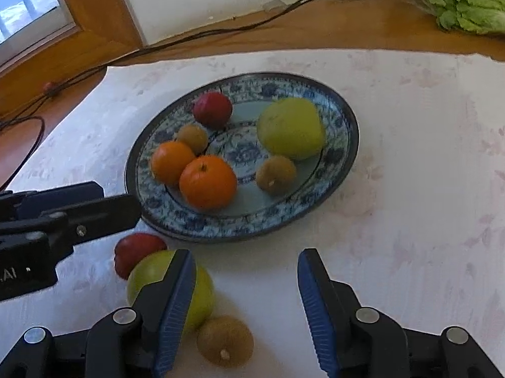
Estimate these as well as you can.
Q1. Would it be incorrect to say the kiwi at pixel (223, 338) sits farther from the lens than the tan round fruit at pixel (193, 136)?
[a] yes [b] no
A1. [a] yes

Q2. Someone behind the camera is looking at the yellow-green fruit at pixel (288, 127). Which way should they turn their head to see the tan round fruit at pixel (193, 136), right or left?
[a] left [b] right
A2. [a] left

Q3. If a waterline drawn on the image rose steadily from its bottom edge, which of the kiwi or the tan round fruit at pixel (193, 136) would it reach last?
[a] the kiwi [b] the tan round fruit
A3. [b] the tan round fruit

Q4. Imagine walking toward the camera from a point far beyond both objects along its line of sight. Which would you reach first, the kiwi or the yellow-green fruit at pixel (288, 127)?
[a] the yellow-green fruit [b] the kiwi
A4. [a] the yellow-green fruit

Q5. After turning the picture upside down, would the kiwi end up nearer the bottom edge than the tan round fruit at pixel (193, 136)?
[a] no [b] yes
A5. [a] no

